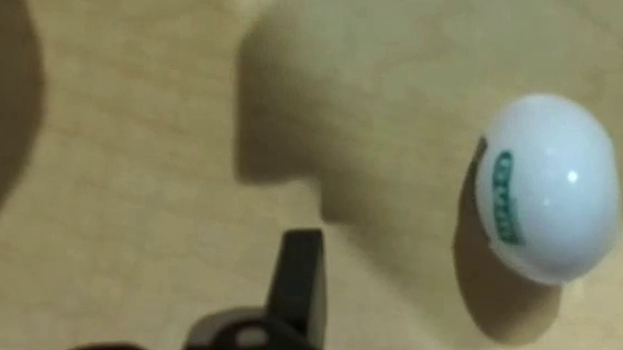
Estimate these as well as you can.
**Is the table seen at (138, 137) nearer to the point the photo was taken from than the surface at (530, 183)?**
No

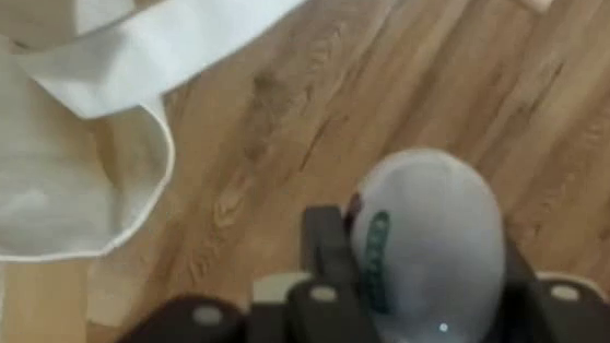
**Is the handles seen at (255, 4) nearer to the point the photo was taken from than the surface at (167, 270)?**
Yes

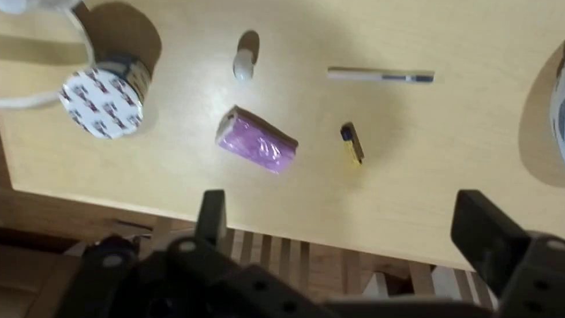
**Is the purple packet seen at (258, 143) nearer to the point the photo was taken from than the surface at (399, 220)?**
Yes

